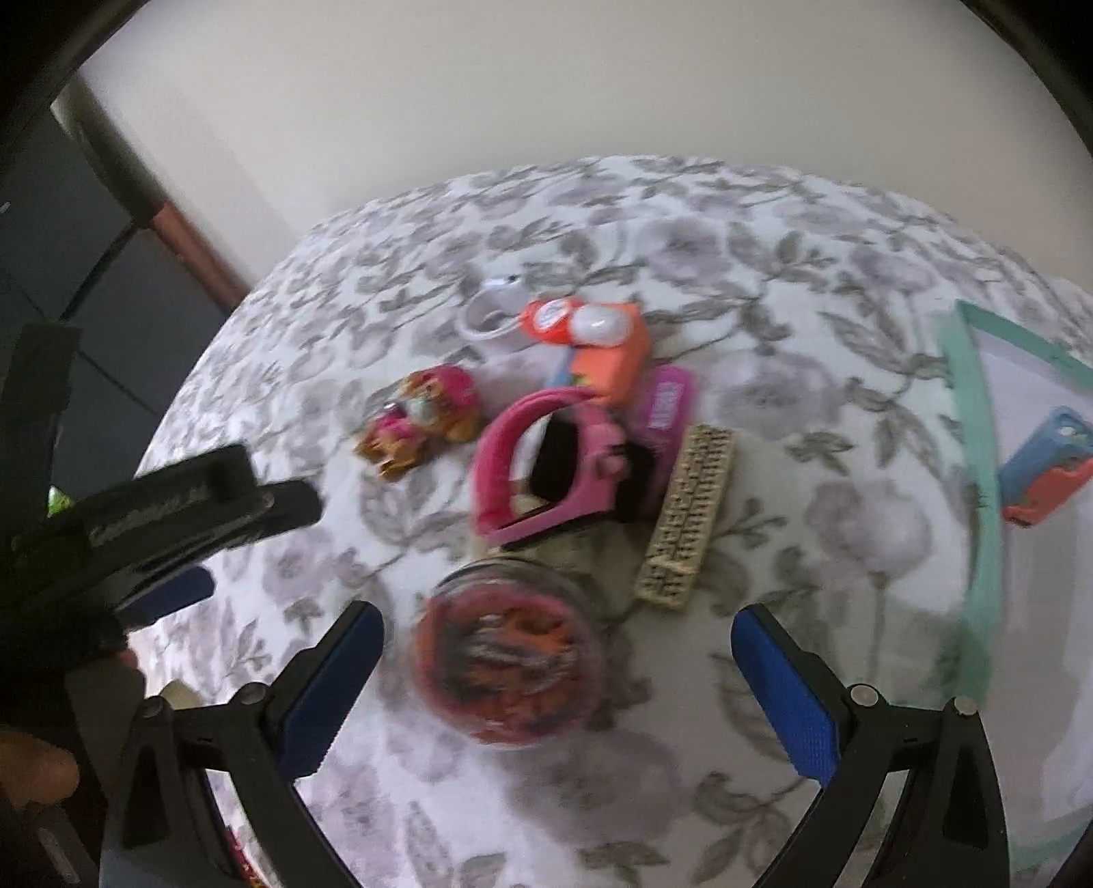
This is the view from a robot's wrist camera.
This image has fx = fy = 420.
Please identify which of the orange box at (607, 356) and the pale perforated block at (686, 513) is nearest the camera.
The pale perforated block.
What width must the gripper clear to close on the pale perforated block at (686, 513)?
0.023 m.
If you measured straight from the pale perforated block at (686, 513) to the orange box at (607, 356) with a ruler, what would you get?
0.087 m.
